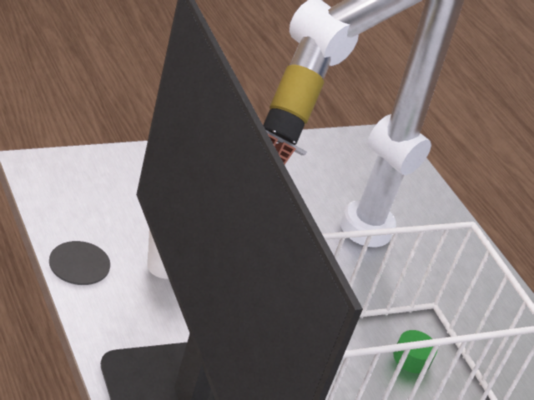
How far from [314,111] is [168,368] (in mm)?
2248

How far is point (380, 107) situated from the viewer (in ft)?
12.532

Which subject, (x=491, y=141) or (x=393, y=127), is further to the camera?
(x=491, y=141)

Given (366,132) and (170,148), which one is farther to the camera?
(366,132)

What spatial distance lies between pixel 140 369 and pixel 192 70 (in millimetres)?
441

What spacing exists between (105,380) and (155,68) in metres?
2.280

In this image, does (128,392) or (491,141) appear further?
(491,141)

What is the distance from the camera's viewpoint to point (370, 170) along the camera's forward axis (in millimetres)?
2046

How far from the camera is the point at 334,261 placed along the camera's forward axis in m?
1.041

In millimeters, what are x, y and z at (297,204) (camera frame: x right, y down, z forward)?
(31, 5, 1100)

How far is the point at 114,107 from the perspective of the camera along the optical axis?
11.282 feet

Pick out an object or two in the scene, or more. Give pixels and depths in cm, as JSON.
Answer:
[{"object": "coaster", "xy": [79, 262], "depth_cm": 166.7}]

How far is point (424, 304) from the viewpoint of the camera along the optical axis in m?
1.773

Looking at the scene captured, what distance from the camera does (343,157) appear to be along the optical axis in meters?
2.058

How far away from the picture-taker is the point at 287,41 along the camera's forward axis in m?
4.016

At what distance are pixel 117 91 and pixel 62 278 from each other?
194.4 cm

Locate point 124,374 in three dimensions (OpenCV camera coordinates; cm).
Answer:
(-19.8, 24.3, 151.1)

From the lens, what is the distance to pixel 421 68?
164.9cm
